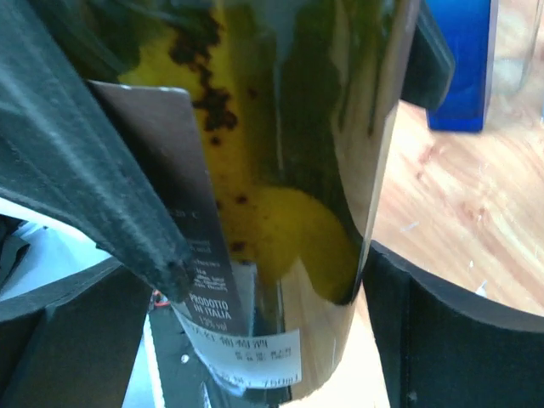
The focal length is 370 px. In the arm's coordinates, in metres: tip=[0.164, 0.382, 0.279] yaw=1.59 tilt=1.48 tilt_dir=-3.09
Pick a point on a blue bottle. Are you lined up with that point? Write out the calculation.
Blue bottle: at (465, 17)
Going straight down, the gripper lands at: (371, 365)
Error right in the picture ≈ 0.145 m
Error up in the picture ≈ 0.233 m
Picture right, in the arm's axes = (cos(yaw), sin(yaw)) = (cos(1.59), sin(1.59)) = (-0.019, 1.000)
Picture up, in the arm's axes = (-sin(yaw), cos(yaw)) = (-1.000, -0.019)
Move = error right × picture right + error up × picture up = 0.145 × (-0.019, 1.000) + 0.233 × (-1.000, -0.019) = (-0.236, 0.141) m
New position = tip + move = (0.164, 0.382) + (-0.236, 0.141) = (-0.072, 0.523) m
Distance to move = √((-0.236)² + 0.141²) = 0.275 m
Lined up (within 0.02 m)? 0.275 ≥ 0.02, so no
